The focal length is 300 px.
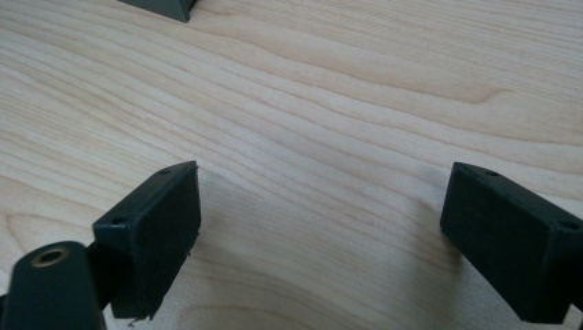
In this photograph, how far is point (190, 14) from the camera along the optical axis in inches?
6.23

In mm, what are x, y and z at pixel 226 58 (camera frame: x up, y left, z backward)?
(50, 31, -142)

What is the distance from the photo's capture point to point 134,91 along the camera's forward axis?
0.442 ft

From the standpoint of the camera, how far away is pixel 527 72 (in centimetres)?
13.1

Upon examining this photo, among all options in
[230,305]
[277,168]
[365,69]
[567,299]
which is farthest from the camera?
[365,69]

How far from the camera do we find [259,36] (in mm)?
148

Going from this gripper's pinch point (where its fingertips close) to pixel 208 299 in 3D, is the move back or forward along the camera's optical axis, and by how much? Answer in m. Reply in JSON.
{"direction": "back", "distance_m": 0.019}

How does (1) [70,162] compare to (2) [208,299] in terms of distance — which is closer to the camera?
(2) [208,299]

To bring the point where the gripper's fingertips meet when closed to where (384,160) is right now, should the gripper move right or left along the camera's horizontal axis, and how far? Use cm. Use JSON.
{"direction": "right", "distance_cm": 2.6}

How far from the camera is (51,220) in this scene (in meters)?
0.107

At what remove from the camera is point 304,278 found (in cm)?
9.5

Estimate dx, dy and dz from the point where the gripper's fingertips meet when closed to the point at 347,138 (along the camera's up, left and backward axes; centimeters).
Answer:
(1.7, -1.3, -0.6)

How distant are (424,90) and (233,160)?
3.39 inches

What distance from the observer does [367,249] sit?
0.098 meters

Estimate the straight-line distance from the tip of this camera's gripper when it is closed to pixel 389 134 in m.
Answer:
0.036

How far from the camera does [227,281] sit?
95 millimetres

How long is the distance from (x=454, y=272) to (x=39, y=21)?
9.01 inches

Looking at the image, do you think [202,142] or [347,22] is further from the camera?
[347,22]

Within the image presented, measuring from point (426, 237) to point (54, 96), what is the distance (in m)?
0.167

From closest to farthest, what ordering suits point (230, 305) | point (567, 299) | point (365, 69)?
point (567, 299), point (230, 305), point (365, 69)

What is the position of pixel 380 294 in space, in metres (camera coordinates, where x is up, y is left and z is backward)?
(-0.040, -0.027, -0.091)

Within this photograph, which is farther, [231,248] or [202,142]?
[202,142]

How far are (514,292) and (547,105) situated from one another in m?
0.096

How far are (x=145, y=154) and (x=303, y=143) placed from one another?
63mm

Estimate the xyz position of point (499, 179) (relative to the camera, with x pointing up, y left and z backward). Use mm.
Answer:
(-4, -52, -74)

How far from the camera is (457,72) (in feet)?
0.434

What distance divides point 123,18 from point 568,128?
0.700 ft
